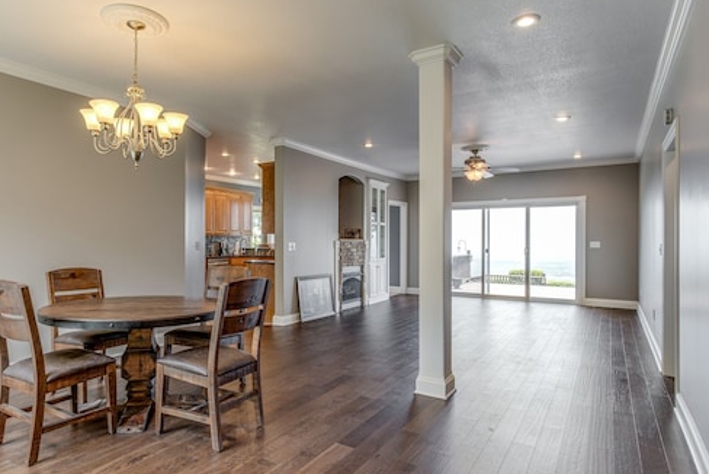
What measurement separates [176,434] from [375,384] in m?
1.62

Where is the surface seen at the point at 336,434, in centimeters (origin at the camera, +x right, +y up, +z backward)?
(-12, -119, -260)

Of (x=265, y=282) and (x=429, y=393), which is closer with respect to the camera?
(x=265, y=282)

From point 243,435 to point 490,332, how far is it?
3.99 meters

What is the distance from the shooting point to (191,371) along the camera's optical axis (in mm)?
2390

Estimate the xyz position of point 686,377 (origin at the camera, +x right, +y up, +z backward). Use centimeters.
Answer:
(206, -88, -290)

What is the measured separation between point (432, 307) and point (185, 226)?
120 inches

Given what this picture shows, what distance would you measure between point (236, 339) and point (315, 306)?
9.26ft

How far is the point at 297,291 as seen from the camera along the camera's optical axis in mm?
6272

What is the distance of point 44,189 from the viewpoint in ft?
11.6

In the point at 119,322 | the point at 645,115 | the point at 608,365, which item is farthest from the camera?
the point at 645,115

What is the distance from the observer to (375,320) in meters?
6.46

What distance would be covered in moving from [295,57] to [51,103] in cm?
221

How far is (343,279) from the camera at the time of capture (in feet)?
24.3

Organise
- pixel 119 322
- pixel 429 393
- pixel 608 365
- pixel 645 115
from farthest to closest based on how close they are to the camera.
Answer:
pixel 645 115 > pixel 608 365 > pixel 429 393 > pixel 119 322

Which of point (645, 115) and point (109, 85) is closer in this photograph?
point (109, 85)

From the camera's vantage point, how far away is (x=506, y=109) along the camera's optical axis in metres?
4.95

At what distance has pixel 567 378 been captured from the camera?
3.83 meters

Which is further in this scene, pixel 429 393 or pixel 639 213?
pixel 639 213

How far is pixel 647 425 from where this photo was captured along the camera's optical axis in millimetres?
2907

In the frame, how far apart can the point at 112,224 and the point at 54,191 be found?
595 mm

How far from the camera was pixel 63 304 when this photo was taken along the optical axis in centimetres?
275

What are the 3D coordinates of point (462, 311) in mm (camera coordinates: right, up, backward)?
(1756, -1248, -7358)
